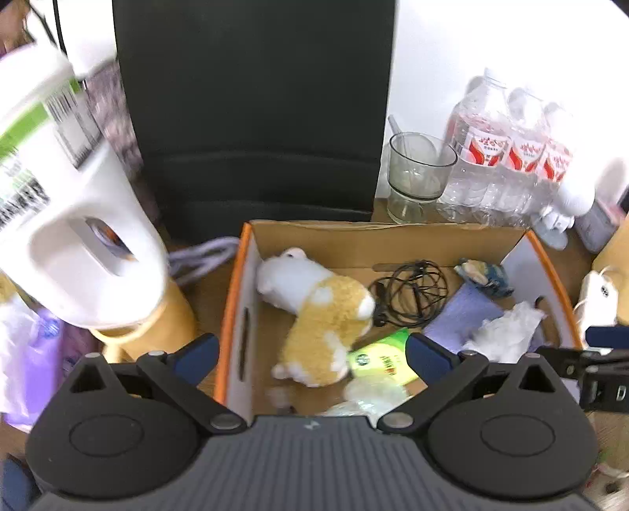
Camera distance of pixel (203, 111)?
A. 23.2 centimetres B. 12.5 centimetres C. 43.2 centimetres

A

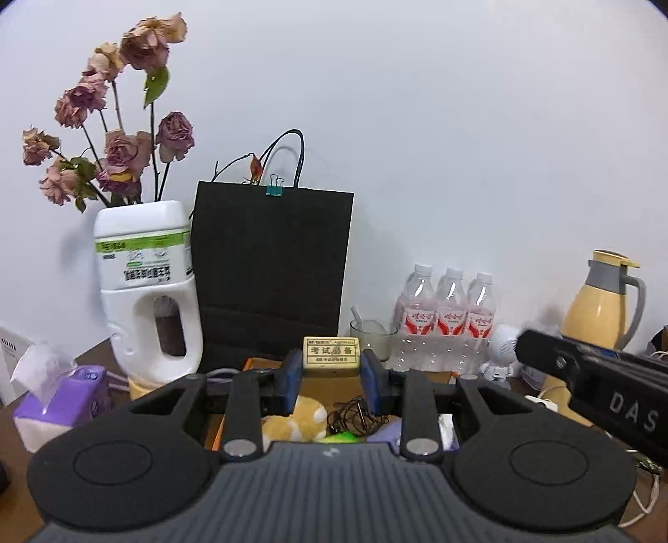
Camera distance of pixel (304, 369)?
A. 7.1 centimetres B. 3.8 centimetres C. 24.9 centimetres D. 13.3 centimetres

D

